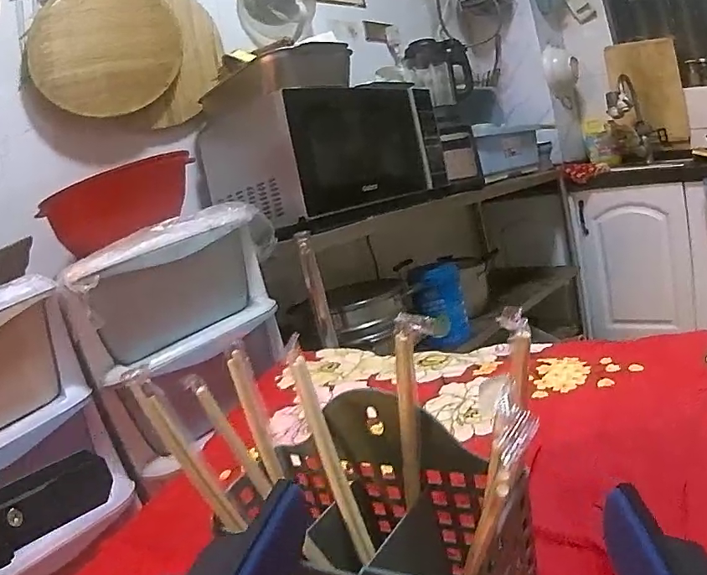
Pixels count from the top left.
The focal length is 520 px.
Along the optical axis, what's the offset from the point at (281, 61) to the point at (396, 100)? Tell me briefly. 20.2 centimeters farther.
